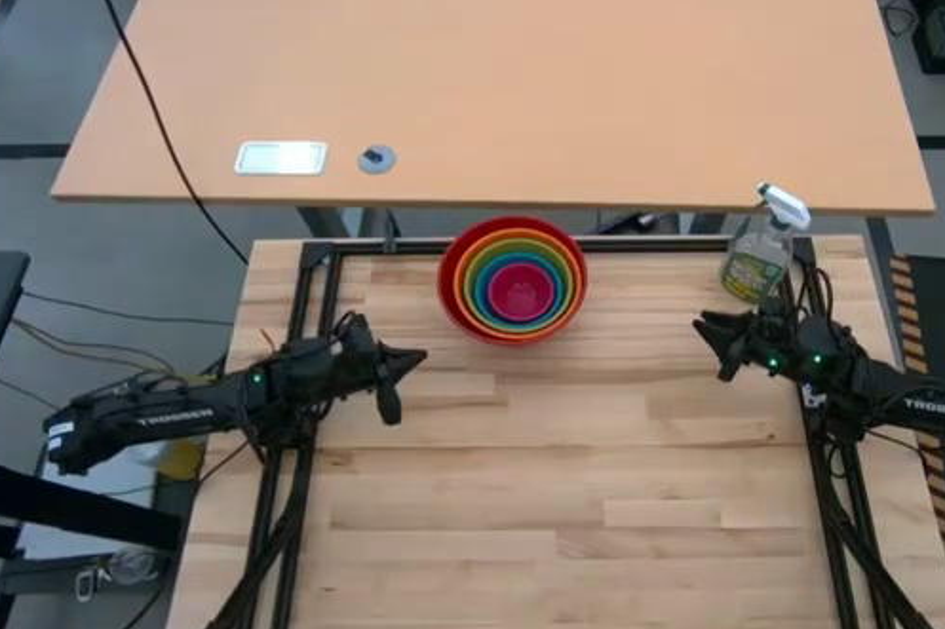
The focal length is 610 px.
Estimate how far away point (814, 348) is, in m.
0.813
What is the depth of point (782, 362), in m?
0.899
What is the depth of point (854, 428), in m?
0.921
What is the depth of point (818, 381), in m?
0.885
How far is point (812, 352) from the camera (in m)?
0.822
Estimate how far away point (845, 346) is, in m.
0.811
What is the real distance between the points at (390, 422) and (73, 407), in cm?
42.7
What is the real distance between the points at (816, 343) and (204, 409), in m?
0.840
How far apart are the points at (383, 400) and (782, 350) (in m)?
0.592
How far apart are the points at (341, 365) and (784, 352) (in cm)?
65.9
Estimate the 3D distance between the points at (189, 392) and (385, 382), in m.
0.262
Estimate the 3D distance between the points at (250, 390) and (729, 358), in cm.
68.1
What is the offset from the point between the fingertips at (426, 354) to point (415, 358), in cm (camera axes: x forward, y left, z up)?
-2.0, 1.4, -0.5
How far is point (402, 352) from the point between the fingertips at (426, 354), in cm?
4.1
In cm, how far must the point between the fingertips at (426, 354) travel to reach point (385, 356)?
6.8
